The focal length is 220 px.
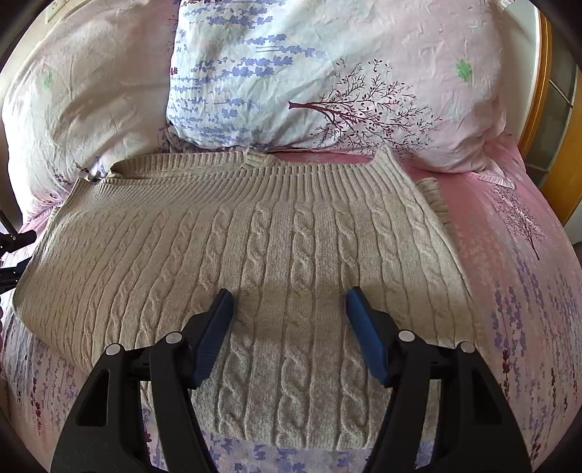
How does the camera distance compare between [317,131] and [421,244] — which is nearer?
[421,244]

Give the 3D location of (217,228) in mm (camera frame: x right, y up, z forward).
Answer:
(-49, 5, 146)

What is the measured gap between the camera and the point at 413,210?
138 mm

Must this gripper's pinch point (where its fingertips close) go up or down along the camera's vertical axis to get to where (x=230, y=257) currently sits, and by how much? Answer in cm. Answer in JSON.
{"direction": "up", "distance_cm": 2.4}

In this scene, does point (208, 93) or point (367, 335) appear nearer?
point (367, 335)

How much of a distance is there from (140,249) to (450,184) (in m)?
0.298

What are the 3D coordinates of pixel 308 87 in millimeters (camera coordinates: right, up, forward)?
(15, 123, 155)

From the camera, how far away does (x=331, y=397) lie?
0.077 m

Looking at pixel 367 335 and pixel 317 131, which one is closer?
pixel 367 335

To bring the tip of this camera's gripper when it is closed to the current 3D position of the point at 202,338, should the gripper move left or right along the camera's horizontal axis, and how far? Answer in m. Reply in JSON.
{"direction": "left", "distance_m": 0.034}

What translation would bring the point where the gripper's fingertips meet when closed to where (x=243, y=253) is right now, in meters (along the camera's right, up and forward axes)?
(-0.029, 0.026, 0.001)

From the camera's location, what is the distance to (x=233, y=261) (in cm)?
12.7

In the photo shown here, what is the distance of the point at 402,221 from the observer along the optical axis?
0.135 metres

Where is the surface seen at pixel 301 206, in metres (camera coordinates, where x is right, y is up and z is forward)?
(0.008, 0.021, 0.156)

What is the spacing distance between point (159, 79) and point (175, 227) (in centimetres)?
18.6

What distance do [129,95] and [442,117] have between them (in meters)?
0.326

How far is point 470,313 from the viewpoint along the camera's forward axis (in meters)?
0.089

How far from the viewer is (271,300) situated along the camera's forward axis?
11.0 centimetres

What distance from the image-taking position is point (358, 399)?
7.5 cm

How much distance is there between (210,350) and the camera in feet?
0.249

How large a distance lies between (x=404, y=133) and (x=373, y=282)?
0.470ft

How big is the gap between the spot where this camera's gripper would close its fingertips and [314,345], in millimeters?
39

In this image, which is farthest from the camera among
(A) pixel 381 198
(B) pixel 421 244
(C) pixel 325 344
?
(A) pixel 381 198

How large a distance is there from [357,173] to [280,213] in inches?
3.23

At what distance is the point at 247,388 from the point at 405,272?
0.331 ft

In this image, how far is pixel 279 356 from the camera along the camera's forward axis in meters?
0.092

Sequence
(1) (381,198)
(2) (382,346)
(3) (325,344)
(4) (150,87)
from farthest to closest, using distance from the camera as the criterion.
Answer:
(4) (150,87) > (1) (381,198) > (3) (325,344) > (2) (382,346)
